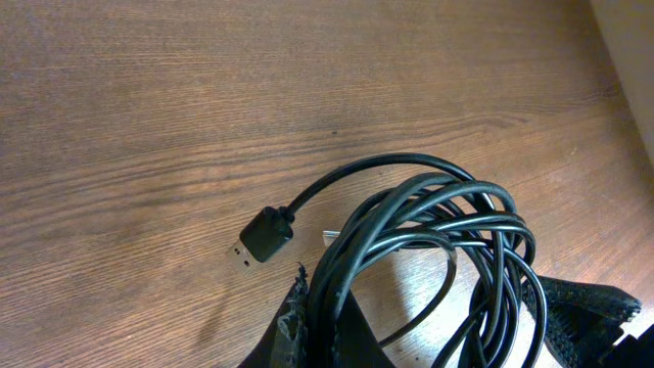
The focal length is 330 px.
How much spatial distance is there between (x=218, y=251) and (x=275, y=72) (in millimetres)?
154

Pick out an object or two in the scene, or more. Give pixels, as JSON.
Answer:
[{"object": "USB plug", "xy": [264, 237]}]

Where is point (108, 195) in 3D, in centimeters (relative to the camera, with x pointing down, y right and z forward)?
(0.7, -13.7, 20.6)

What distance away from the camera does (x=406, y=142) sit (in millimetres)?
336

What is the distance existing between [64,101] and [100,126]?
0.079 ft

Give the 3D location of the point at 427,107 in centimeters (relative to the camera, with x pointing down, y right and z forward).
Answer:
(-8.4, 10.9, 36.2)

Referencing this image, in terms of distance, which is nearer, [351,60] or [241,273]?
[241,273]

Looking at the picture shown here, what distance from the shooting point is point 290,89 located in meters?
0.284

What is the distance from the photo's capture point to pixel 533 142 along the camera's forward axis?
45.0cm

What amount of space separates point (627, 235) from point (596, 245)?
0.356ft

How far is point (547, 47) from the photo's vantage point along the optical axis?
0.528 metres

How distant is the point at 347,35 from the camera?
0.329 metres

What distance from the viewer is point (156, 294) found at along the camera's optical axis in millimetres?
207

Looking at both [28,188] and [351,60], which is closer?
[28,188]

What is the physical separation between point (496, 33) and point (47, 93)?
20.07 inches

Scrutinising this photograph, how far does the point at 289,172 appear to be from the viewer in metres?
0.268

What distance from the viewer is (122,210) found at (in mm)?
208

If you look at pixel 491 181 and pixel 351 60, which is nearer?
pixel 351 60
